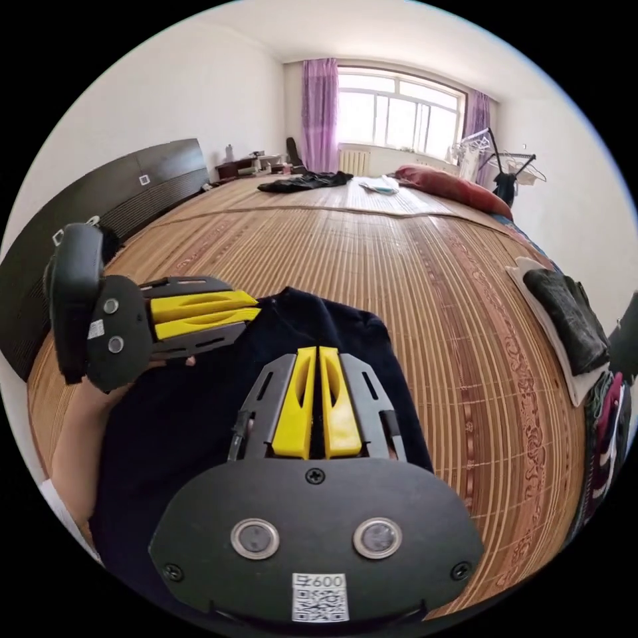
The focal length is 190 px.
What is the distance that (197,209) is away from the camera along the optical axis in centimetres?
79.9

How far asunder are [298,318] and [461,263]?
40.8 centimetres

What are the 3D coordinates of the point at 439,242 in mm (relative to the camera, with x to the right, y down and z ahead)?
(331, -234, 424)

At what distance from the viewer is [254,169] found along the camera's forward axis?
161.5 centimetres

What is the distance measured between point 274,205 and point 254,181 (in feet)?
3.579

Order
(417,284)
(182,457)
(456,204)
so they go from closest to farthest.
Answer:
(182,457) < (417,284) < (456,204)

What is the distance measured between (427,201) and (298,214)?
1.963ft

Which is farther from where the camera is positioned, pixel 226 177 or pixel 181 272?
pixel 226 177

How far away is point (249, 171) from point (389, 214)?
2.006m

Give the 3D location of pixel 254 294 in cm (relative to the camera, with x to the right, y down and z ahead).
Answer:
(-11.7, -6.3, 32.9)

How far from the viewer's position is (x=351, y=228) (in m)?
0.491

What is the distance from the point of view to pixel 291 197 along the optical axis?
740 mm

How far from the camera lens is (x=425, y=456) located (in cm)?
15.3

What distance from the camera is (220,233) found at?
0.515m

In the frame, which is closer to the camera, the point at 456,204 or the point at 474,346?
the point at 474,346

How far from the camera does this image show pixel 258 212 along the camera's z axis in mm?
604

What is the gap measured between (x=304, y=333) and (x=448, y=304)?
26.7cm

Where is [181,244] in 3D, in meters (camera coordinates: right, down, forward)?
(-0.468, -0.283, 0.501)

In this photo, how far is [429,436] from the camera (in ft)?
0.579

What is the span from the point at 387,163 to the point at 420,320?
4.613m

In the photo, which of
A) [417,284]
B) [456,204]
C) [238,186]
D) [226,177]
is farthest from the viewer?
[226,177]

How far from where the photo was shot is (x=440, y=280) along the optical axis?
33.8 centimetres
